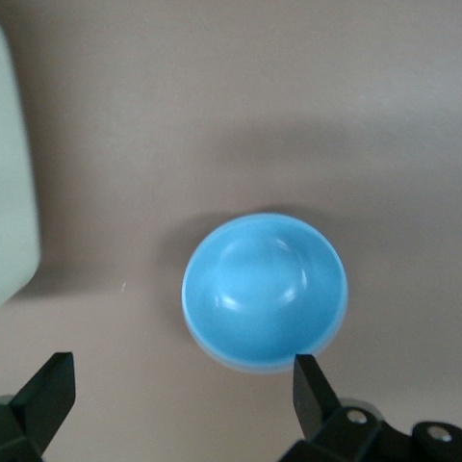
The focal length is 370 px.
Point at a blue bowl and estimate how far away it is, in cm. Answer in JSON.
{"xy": [265, 281], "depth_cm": 34.5}
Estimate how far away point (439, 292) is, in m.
0.36
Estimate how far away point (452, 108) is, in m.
0.32
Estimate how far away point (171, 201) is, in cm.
33.9
